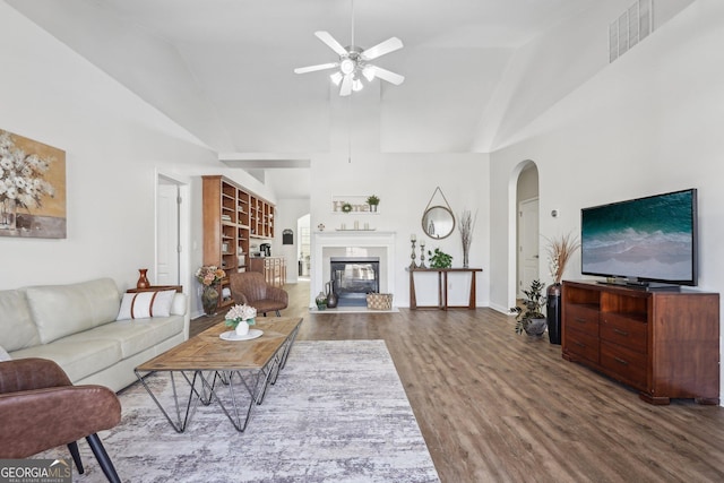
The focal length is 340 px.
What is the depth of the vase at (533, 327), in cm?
414.1
